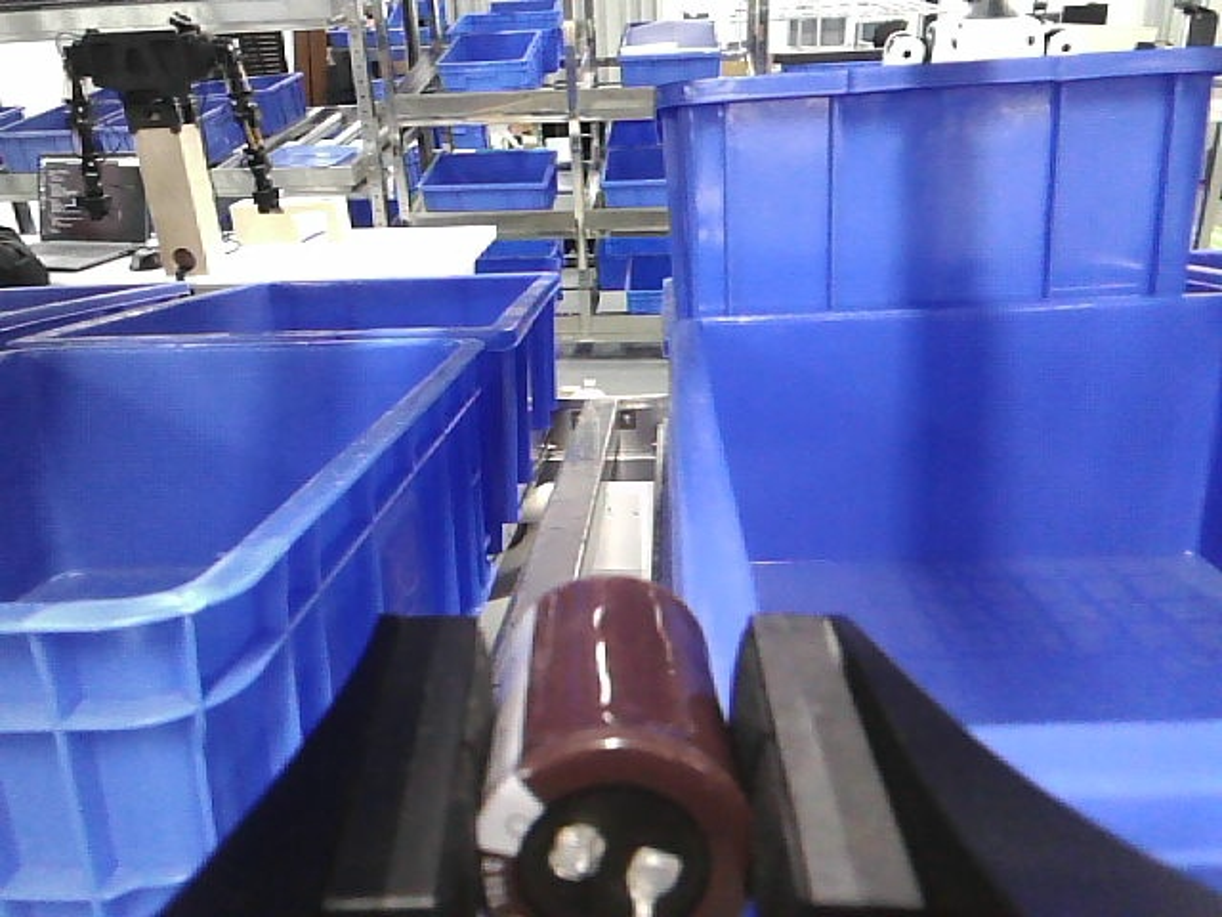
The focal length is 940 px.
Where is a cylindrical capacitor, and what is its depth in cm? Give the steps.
Location: (613, 816)
Edge pixels: (493, 746), (728, 746)
Apparent span = 728 - 493 = 235 px
Real span ≈ 2.5 cm
Depth = focal length · real span / apparent span = 940 · 2.5 / 235 = 10.0 cm
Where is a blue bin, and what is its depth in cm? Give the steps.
Location: (948, 182)
Edge pixels: (671, 197), (1200, 170)
Apparent span = √((1200 - 671)² + (197 - 170)²) = 530 px
Real span ≈ 30.9 cm
Depth = focal length · real span / apparent span = 940 · 30.9 / 530 = 54.8 cm
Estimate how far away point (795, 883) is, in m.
0.08
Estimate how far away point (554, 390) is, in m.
1.02
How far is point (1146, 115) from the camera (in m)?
0.55
